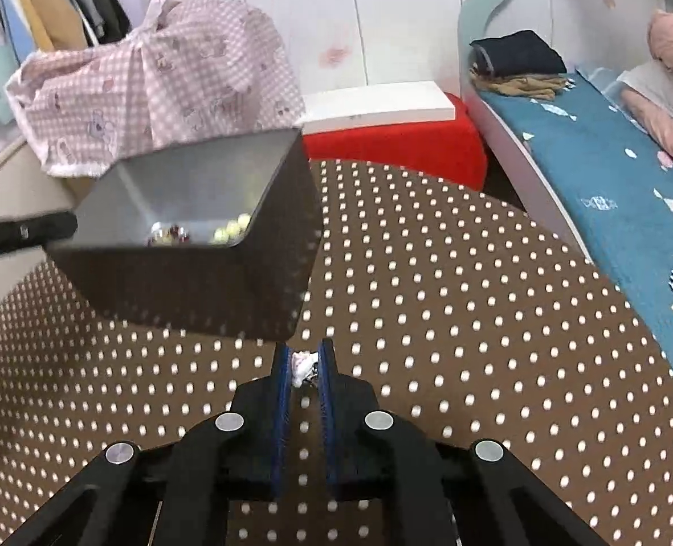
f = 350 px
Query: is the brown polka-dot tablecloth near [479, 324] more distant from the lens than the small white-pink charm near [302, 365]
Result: yes
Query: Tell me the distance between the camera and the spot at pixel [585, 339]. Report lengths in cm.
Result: Around 14.3 cm.
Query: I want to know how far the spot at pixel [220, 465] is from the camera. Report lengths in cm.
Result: The depth is 6.1 cm.
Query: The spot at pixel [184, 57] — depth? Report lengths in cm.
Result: It's 62.2 cm away.
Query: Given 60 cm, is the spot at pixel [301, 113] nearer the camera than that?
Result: no
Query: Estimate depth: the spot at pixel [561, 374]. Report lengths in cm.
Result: It's 13.5 cm away.
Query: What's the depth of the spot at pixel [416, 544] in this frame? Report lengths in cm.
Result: About 4.2 cm from the camera.
